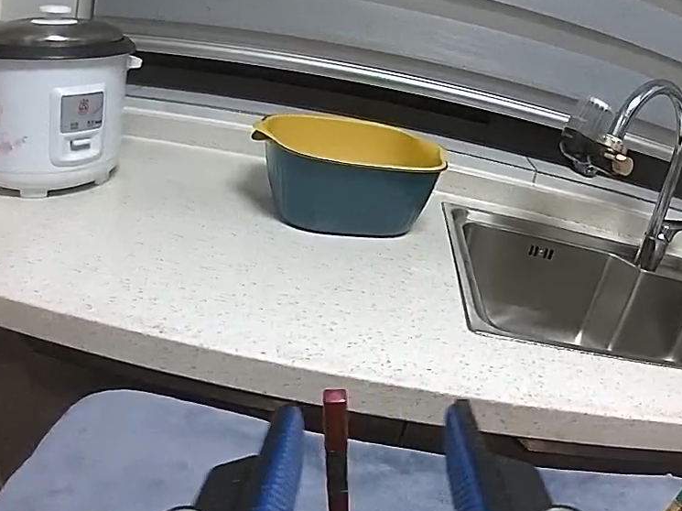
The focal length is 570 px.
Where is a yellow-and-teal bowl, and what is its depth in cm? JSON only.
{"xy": [352, 174], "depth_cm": 70.0}
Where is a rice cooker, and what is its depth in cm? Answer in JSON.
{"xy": [50, 105], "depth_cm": 61.4}
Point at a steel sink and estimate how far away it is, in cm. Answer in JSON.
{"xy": [609, 298], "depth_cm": 98.2}
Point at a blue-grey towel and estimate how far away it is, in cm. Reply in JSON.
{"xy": [95, 475], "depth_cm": 38.6}
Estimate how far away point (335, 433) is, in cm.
16.1
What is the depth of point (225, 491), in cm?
9.3
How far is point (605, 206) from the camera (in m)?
1.009
